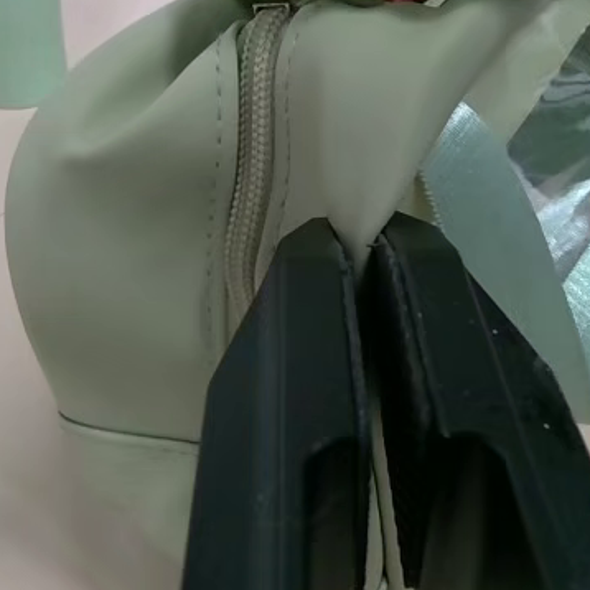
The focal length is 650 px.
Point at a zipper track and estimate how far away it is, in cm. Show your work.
Position in the image: (264, 33)
Edge pixels: (232, 323), (267, 6)
Span in pixels = sqrt((267 - 232)^2 + (323 - 6)^2) = 319 px
Real span: about 5.9 cm
Distance = focal length * real span / span in pixels = 650 * 5.9 / 319 = 12.0 cm
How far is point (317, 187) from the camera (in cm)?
10.5
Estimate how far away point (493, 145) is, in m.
0.119
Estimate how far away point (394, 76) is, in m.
0.104
